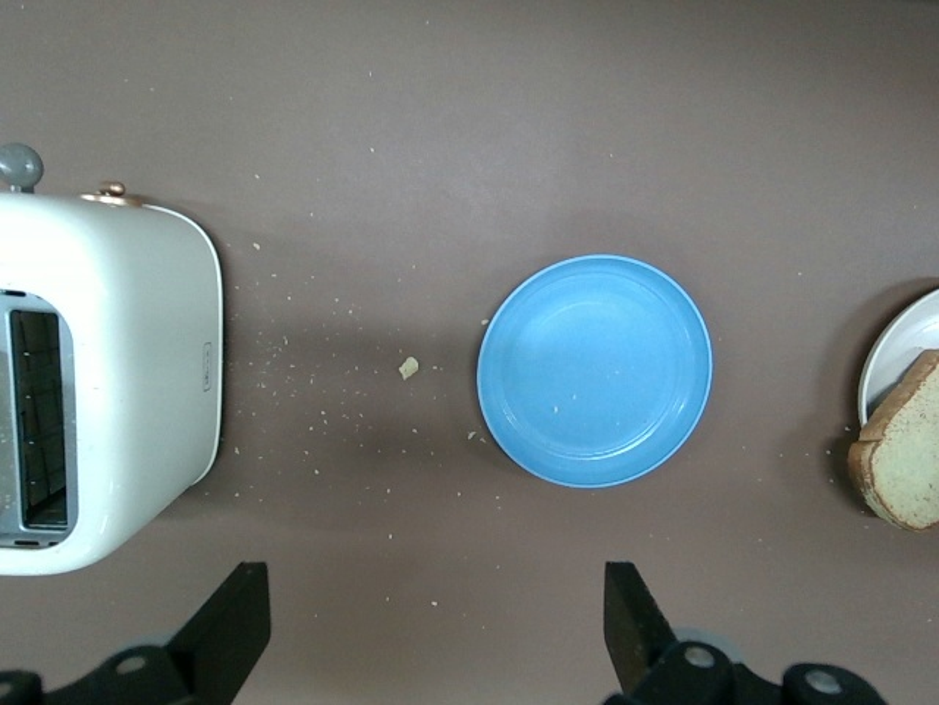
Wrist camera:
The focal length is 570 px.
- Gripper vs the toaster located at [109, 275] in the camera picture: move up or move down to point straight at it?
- Up
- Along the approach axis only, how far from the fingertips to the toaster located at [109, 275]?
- 6.1 in
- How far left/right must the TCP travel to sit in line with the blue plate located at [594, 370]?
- Right: 4.5 in
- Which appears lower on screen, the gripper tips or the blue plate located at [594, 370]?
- The gripper tips
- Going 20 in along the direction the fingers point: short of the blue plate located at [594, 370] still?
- No
